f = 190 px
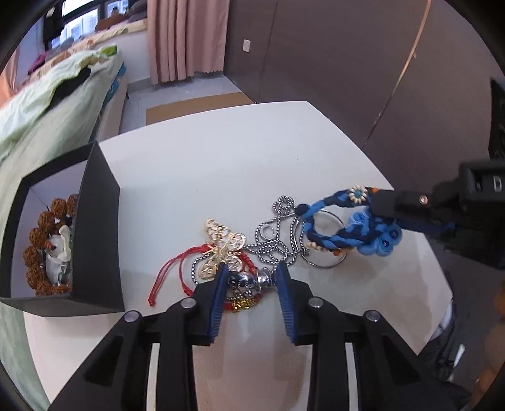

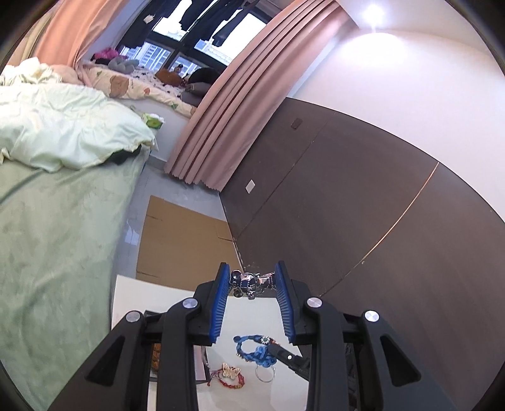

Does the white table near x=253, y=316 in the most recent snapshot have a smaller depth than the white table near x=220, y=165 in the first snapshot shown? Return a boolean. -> False
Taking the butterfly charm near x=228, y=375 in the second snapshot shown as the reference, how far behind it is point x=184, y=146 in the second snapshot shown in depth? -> Around 120.0 centimeters
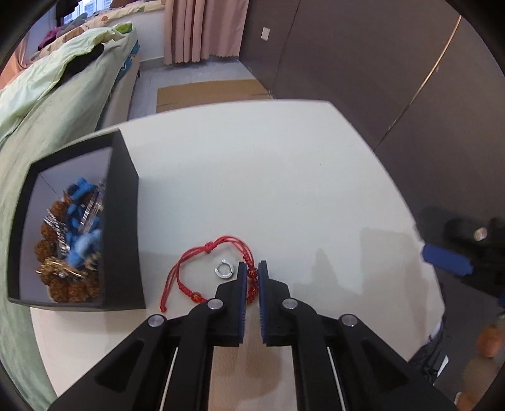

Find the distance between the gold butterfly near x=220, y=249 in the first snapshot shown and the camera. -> Around 13.3 centimeters
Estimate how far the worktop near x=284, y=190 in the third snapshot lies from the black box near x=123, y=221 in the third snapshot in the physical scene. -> Around 13.3 centimeters
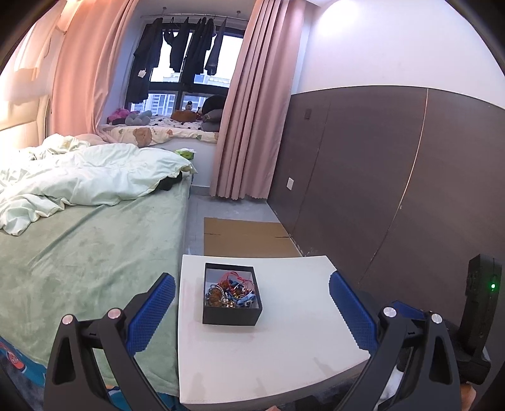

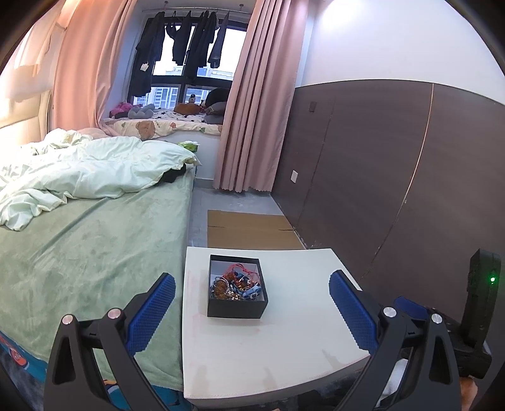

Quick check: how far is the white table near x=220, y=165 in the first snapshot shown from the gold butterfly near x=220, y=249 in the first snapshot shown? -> Around 8.5 centimeters
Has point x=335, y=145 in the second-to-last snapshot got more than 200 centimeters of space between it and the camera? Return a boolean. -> False
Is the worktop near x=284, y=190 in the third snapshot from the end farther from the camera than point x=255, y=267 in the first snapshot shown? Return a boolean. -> True
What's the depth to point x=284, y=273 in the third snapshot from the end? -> Around 13.9 centimeters
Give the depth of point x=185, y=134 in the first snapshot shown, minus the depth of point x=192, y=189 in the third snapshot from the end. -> 4.2 centimeters
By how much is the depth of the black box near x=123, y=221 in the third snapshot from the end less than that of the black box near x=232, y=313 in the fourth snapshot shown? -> 20.2 centimeters
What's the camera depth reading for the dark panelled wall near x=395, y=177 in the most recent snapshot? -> Around 67.3 centimeters
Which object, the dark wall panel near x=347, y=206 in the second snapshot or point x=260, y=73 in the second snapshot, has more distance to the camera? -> Point x=260, y=73 in the second snapshot
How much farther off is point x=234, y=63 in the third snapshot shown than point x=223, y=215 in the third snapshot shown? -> Around 108.0 centimeters
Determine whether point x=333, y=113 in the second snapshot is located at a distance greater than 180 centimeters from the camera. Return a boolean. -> False
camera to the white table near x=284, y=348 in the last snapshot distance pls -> Around 28.8 centimeters
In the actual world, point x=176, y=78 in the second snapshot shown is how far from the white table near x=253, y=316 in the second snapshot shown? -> Around 230.9 centimeters
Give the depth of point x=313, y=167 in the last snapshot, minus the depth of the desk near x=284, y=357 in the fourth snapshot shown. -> 104.4 centimeters
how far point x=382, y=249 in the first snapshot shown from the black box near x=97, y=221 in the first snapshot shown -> Around 18.1 centimeters
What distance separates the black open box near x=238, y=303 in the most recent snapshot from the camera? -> Around 30.7 centimeters
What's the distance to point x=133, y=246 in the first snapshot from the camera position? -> Around 12.7 centimeters
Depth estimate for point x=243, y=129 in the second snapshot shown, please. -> Around 154.8 centimeters
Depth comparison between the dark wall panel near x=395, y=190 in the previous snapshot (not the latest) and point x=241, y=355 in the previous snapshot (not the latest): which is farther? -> The dark wall panel near x=395, y=190 in the previous snapshot (not the latest)
